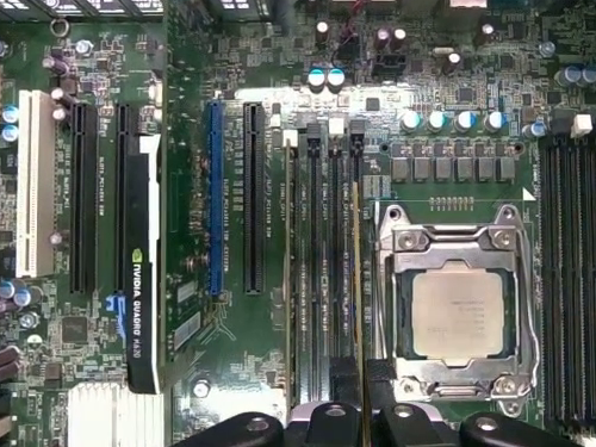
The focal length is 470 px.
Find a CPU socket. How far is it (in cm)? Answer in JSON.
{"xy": [453, 302], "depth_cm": 22.2}
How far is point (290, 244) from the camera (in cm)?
21.6
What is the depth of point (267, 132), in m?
0.231
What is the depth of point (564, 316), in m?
0.229
